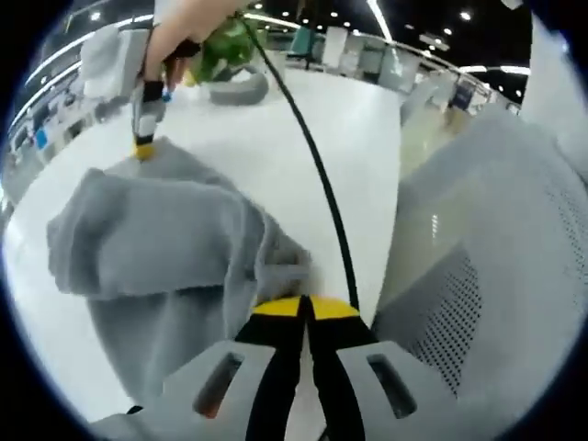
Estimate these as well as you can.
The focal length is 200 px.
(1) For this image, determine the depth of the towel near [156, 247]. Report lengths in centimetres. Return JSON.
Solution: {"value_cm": 12.3}
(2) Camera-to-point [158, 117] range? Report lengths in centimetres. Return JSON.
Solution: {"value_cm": 15.4}
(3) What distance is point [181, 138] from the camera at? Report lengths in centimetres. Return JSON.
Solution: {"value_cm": 30.4}
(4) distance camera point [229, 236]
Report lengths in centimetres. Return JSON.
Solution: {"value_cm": 14.1}
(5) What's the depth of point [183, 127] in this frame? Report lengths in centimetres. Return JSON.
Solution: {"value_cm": 34.6}
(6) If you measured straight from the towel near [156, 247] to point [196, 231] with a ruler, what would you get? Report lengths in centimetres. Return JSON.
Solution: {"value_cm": 3.8}
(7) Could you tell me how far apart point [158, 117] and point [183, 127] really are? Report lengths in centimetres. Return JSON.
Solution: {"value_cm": 23.4}
